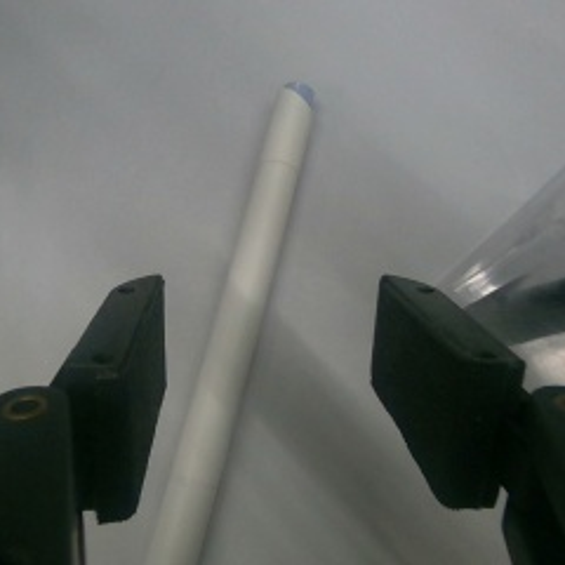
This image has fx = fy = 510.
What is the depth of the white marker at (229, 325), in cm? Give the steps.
Actual size: about 1.2 cm
Edges: (214, 321), (257, 333)
Size in pixels = sqrt((257 - 214)^2 + (333 - 321)^2) = 45 px
Distance from the camera = focal length * actual size / size in pixels = 510 * 1.2 / 45 = 13.6 cm
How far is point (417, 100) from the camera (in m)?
0.162
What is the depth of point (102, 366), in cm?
7.1
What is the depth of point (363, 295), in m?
0.147
